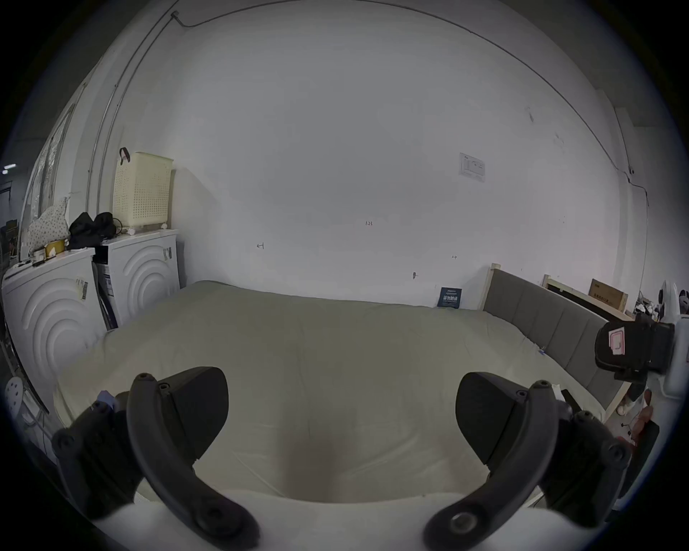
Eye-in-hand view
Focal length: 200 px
So how far away from us is point x=450, y=319 in this picture in mm?
Answer:
1071mm
Answer this for the image: point x=263, y=411 closer to the camera than point x=404, y=144? Yes or no?
Answer:
yes
Which one is farther, camera-wise: point x=204, y=152 or point x=383, y=433?
Answer:
point x=204, y=152
depth from camera for point x=377, y=139
Answer in mm.
Answer:
1030mm
How much distance lies between point x=377, y=139 and point x=404, y=144, point to point in mm?
Answer:
172mm
Report the depth value at point x=402, y=434. Answer in mm.
Answer:
381mm
Any idea how far point x=450, y=319 is from point x=383, y=433 in mm?
Answer:
871mm
